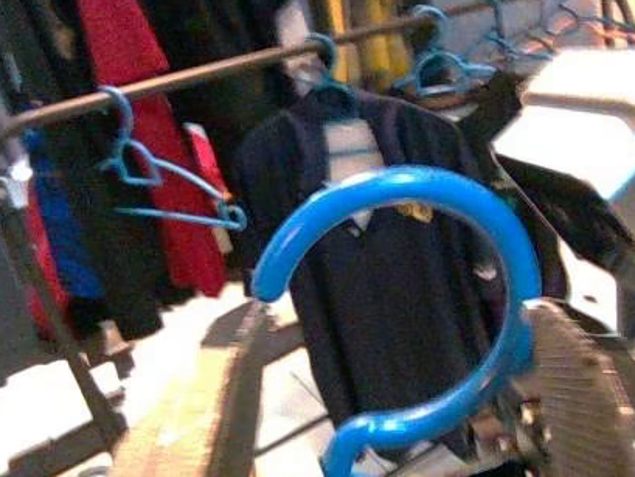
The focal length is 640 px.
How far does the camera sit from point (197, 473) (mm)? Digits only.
70
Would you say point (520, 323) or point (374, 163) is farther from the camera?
point (374, 163)
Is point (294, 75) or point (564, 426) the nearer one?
point (564, 426)
